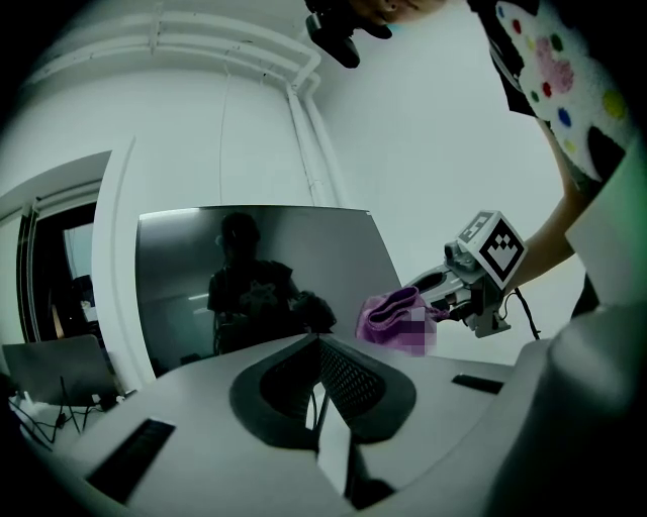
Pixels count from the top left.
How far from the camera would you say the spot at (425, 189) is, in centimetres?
The depth is 78.3 cm.
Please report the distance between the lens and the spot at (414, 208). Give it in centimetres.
Close to 83.6 cm.
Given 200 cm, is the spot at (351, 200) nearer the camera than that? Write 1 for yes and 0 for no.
1
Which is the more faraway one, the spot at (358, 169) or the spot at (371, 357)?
The spot at (358, 169) is deeper.
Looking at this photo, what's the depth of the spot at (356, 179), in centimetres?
Looks like 102.8 cm.
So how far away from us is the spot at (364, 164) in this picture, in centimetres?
That's 97.7 cm.
